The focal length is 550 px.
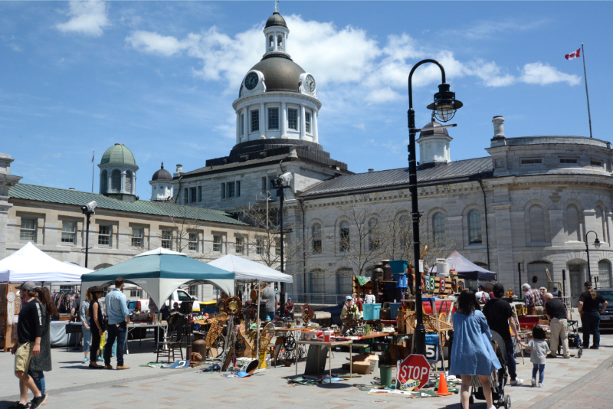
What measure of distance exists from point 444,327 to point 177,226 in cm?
3120

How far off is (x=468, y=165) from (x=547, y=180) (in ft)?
23.7

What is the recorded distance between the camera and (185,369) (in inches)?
506

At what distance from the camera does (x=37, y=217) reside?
33.1 m

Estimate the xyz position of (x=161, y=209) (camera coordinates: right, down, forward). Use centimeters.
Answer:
(-1106, 38, 4172)

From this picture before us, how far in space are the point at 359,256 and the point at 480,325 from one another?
98.1 ft

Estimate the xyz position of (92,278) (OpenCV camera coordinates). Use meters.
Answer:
(-6.79, 2.35, 17.38)

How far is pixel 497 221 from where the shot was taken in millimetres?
38406

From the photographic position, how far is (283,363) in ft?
45.7

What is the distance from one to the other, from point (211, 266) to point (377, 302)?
600 centimetres

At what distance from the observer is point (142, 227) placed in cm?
3881

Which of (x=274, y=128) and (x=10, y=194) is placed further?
(x=274, y=128)

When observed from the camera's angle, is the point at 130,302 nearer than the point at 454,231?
Yes

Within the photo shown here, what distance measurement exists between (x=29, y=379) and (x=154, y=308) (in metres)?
12.0

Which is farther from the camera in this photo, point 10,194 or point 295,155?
point 295,155

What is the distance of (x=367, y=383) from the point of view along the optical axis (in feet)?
35.6

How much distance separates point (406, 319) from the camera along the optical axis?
11.7 meters

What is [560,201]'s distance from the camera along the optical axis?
37688 mm

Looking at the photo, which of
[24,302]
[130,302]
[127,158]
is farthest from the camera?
[127,158]

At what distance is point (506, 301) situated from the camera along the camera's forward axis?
952cm

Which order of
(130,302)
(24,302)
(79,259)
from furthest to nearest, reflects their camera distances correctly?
(79,259) → (130,302) → (24,302)

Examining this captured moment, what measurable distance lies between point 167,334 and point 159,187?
201ft

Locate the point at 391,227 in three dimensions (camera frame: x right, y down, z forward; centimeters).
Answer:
(640, 175, 4100)
